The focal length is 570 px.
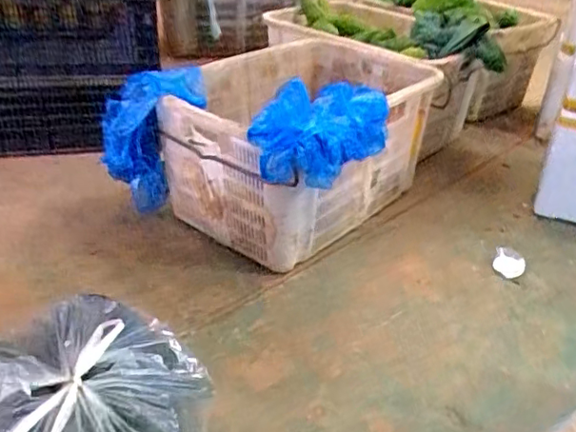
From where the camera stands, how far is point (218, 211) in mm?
1277

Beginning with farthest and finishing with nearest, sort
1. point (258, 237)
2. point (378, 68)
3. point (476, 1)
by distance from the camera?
point (476, 1)
point (378, 68)
point (258, 237)

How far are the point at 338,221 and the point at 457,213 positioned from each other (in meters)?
0.421

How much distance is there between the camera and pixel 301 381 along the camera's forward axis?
104.9 centimetres

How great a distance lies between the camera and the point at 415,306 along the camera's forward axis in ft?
4.009

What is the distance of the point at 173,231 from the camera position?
136.0cm

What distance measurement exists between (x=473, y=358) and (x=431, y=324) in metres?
0.116

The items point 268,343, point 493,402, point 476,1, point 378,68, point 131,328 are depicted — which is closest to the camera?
point 131,328

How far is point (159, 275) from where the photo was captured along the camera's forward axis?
1.275 metres

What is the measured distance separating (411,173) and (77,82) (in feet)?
2.950

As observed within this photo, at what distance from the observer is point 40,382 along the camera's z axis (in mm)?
724

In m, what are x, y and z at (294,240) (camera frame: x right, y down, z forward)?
(0.015, 0.052, 1.221)

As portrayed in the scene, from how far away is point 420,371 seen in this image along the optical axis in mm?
1065

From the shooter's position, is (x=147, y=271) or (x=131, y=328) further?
(x=147, y=271)

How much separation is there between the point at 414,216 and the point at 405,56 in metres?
0.495

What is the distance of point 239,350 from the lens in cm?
109.7

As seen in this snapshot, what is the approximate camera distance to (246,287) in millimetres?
1244

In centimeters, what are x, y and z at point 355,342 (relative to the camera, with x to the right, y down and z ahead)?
(13.7, 25.5, 113.7)

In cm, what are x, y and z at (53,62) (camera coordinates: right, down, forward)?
(-58.1, -38.3, 145.1)

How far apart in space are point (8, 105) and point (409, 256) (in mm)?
1097

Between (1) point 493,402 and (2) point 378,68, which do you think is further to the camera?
(2) point 378,68

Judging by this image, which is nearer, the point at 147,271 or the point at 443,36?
the point at 147,271

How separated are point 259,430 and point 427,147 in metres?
1.169
